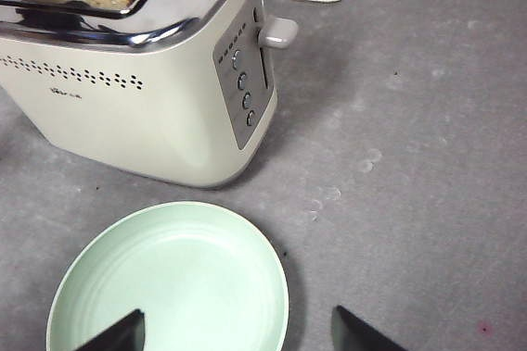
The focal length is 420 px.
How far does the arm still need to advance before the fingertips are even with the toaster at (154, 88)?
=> around 20.7 centimetres
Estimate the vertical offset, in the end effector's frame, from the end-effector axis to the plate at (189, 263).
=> 10.1 centimetres down
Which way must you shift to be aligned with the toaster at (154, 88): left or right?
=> left
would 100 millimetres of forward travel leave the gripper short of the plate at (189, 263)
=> yes
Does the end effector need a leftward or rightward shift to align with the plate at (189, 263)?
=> left
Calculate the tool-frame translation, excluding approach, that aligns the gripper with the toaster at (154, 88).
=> 5.9 centimetres to the left, 5.2 centimetres up
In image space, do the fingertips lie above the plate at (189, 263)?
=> no
